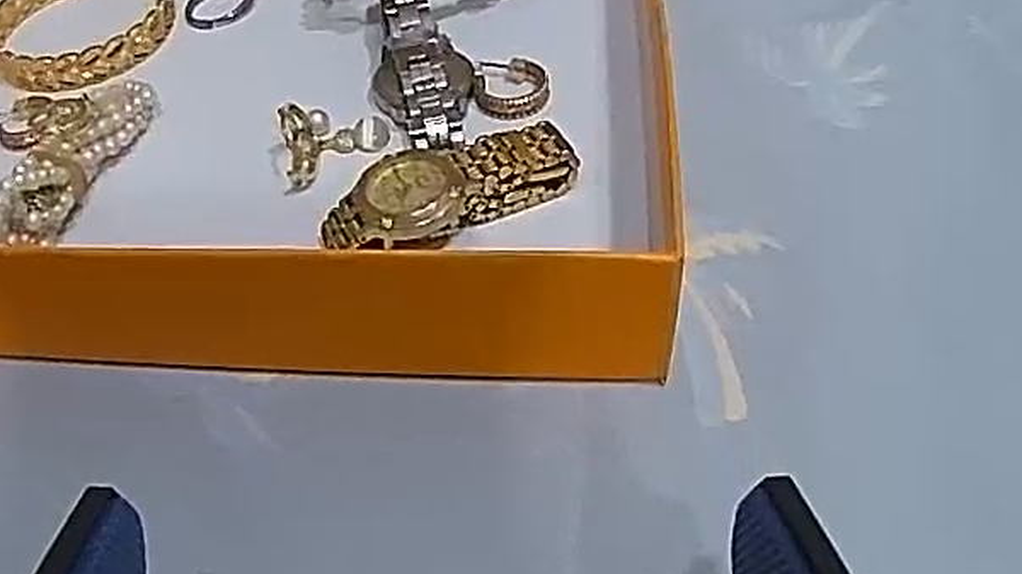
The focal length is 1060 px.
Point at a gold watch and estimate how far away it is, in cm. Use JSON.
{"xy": [411, 198], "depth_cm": 20.8}
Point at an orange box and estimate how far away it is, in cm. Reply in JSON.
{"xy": [201, 222], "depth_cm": 22.4}
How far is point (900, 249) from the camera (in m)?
0.196
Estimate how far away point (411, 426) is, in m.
0.179
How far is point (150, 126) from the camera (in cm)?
25.0
